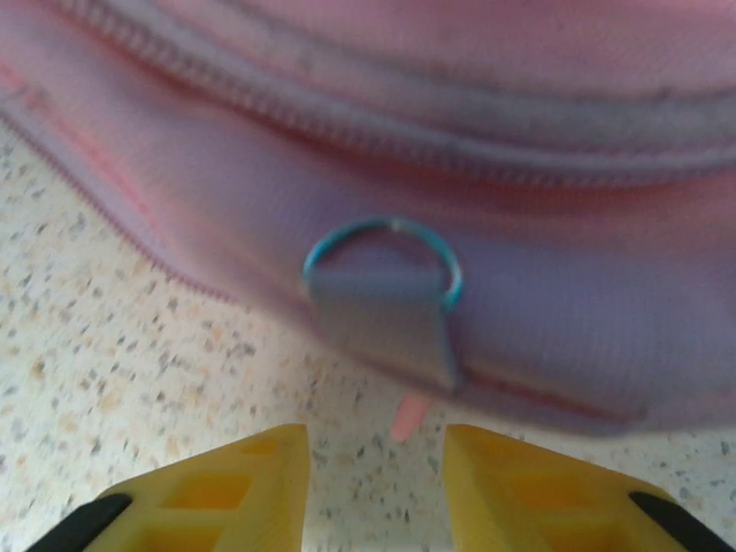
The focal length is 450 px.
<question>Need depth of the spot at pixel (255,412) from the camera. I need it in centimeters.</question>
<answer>11.5</answer>
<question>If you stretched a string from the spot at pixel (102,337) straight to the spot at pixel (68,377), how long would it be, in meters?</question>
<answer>0.013</answer>
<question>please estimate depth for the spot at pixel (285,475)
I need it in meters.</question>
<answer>0.072</answer>
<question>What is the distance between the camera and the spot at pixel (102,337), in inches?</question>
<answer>4.6</answer>
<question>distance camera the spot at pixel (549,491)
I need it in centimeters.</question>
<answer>7.1</answer>
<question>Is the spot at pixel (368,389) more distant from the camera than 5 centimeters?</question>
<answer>yes</answer>
